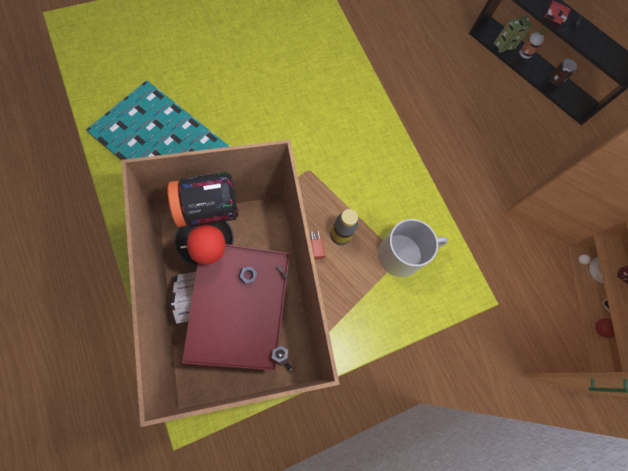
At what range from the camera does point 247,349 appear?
0.710 meters

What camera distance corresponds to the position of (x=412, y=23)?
217.0 cm

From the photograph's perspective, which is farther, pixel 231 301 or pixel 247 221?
pixel 247 221

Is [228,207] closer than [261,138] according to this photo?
Yes

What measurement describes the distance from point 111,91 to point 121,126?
0.328 ft

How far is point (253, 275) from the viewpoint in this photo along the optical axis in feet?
2.348

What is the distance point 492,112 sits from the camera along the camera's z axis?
204.8cm

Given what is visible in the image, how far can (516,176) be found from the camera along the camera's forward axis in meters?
1.951

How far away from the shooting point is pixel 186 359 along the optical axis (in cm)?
68.4

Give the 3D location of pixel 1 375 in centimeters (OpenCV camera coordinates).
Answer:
(-108.9, 48.8, 149.0)

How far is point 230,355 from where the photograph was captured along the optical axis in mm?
702

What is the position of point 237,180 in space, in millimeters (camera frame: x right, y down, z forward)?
(-140, -100, 781)

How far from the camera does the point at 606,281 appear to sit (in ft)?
5.385

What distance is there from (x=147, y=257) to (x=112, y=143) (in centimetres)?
32.8

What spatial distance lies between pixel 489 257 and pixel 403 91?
867 mm

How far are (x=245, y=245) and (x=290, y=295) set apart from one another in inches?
5.32

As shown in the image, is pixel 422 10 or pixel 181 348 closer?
pixel 181 348
